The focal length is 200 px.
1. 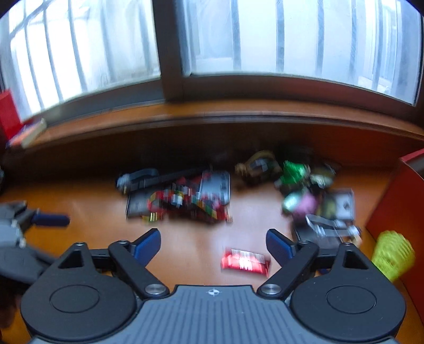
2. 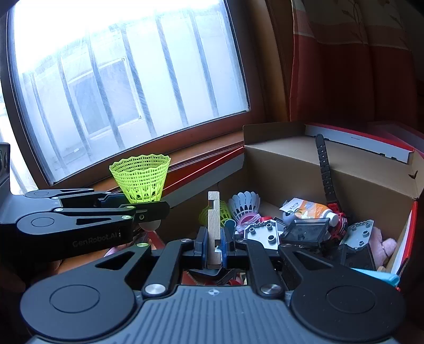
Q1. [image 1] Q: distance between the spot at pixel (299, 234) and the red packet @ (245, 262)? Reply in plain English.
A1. Looks like 8.3 cm.

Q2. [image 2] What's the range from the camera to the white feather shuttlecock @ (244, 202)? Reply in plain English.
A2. Roughly 35.3 cm.

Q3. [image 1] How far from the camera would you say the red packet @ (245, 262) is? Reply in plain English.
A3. About 23.2 cm from the camera.

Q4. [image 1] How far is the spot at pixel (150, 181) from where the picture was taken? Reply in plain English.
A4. It's roughly 33.4 cm from the lens.

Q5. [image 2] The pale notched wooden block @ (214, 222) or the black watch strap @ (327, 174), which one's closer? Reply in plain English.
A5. The pale notched wooden block is nearer.

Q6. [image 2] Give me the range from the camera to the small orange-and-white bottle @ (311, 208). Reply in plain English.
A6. Close to 28.0 cm.

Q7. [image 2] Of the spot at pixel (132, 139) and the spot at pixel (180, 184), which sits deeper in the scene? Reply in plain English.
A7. The spot at pixel (132, 139) is more distant.

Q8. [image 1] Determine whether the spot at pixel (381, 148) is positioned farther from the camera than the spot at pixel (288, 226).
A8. yes

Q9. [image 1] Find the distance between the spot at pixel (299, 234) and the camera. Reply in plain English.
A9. 24.4 cm or so.

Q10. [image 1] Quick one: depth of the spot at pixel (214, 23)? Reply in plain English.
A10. Looks like 37.0 cm.

